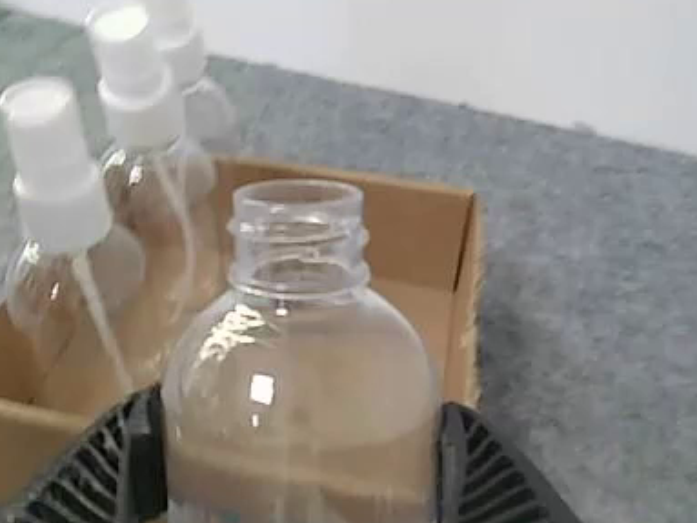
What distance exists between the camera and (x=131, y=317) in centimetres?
25.3

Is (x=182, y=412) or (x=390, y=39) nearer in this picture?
(x=182, y=412)

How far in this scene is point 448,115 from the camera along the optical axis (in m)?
0.48

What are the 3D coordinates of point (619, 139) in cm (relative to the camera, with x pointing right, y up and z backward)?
(15.4, 6.9, -47.4)

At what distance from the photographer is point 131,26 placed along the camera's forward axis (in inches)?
8.85

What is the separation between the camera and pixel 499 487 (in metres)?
0.11

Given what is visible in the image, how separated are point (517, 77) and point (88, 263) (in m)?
0.32

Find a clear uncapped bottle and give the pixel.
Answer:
(293, 434)

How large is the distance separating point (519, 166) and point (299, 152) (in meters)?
0.12

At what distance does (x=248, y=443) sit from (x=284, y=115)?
376 mm

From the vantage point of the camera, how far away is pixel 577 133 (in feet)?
1.56

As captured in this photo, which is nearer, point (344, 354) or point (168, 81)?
point (344, 354)

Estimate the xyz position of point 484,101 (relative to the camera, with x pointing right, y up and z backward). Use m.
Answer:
(0.081, 0.095, -0.488)

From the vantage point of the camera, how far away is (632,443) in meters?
0.31

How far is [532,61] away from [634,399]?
0.709 ft

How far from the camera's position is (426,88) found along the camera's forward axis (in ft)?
1.62

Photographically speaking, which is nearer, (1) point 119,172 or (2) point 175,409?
(2) point 175,409

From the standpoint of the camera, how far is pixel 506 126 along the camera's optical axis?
476 mm
